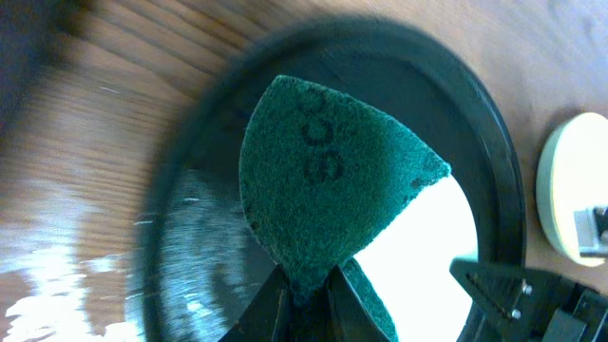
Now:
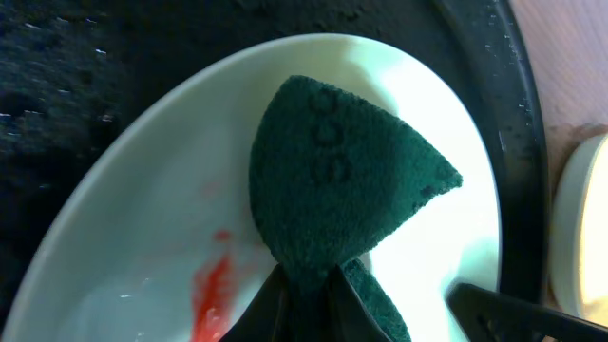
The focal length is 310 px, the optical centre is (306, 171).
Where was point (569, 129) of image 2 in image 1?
[546, 118]
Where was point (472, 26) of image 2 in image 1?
[446, 80]
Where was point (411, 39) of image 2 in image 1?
[411, 96]
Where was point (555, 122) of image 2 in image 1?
[528, 116]
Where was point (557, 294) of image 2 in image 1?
[548, 237]
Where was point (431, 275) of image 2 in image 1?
[441, 221]
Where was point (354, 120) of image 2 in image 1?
moved
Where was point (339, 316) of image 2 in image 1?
on the gripper
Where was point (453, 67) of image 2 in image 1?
[439, 104]
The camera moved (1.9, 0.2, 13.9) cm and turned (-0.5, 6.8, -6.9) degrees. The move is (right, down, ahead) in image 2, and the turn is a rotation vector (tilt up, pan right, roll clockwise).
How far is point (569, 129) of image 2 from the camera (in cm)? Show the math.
In image 1: (546, 118)
Lens distortion: small
Without the rotation = (546, 118) rotated by (0.5, -6.8, 6.9) degrees = (496, 144)
Parallax in x = 496 - 569 = -73 px
Pixels from centre = 496 - 306 = 190 px
Depth = (focal length * move right - pixels from centre * move ahead) / parallax = (310 * 1.9 - 190 * 13.9) / (-73) = (589 - 2641) / (-73) = -2052 / (-73) = 28.1 cm
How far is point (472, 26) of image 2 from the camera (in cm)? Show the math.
In image 1: (446, 80)
Lens distortion: small
Without the rotation = (446, 80) rotated by (0.5, -6.8, 6.9) degrees = (414, 96)
Parallax in y = 96 - 26 = 70 px
Pixels from centre = 96 - 171 = -75 px
Depth = (focal length * move down - pixels from centre * move ahead) / parallax = (310 * 0.2 - (-75) * 13.9) / 70 = (62 - (-1042.5)) / 70 = 1104.5 / 70 = 15.8 cm
